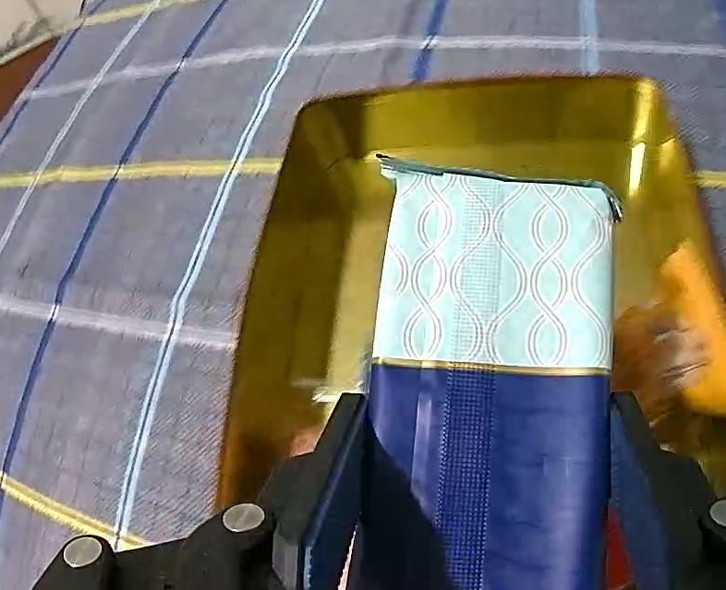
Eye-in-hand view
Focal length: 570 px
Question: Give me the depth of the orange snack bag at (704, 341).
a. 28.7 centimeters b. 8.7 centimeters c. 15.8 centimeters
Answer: c. 15.8 centimeters

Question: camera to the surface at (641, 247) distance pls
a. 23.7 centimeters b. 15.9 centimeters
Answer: a. 23.7 centimeters

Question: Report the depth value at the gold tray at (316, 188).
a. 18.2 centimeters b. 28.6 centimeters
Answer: b. 28.6 centimeters

